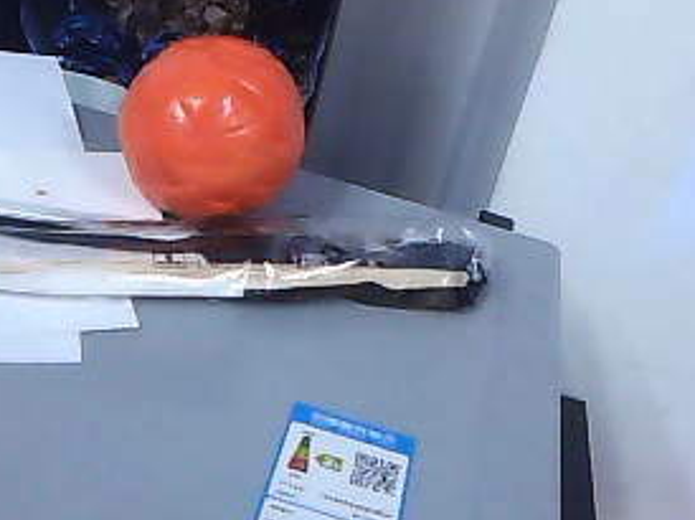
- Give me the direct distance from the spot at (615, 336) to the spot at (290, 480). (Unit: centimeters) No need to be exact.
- 39 centimetres
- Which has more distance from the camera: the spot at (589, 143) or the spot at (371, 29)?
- the spot at (371, 29)
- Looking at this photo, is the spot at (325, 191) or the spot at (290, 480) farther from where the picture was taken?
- the spot at (325, 191)
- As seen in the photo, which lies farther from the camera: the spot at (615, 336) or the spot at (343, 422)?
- the spot at (615, 336)
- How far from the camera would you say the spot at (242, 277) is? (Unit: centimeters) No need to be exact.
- 45 centimetres
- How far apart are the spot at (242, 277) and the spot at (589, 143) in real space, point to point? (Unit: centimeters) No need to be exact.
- 29 centimetres
